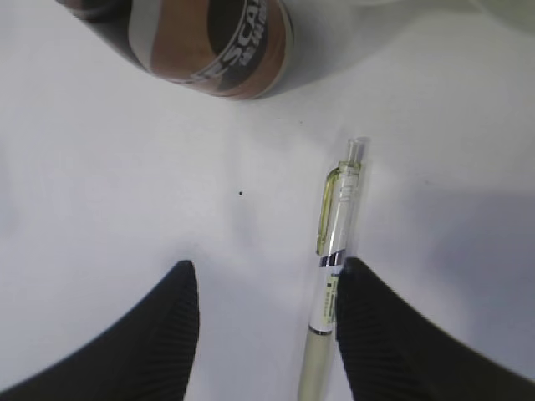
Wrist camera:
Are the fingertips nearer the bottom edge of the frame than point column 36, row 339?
No.
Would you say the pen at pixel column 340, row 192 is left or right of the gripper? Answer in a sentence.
The pen at pixel column 340, row 192 is positioned to the gripper's right.
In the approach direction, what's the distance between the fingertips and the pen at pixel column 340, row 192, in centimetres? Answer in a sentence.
The forward offset of the pen at pixel column 340, row 192 from the gripper's fingertips along the tool axis is 8.0 centimetres.
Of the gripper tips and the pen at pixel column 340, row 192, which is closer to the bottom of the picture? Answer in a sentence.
The gripper tips are nearer the bottom of the picture than the pen at pixel column 340, row 192.
